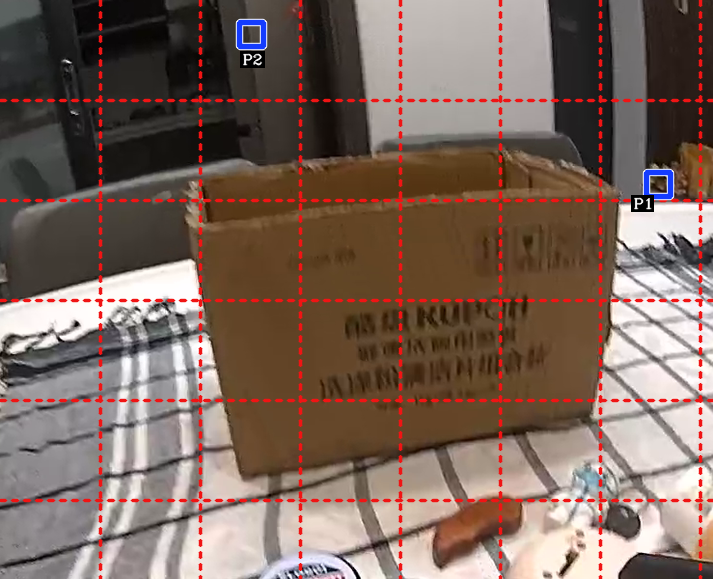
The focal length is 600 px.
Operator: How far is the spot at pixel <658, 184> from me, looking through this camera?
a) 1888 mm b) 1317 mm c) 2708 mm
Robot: c
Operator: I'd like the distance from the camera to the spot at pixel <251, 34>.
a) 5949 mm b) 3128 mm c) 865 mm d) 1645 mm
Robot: d
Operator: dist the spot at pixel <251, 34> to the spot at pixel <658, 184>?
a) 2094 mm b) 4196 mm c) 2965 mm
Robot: a
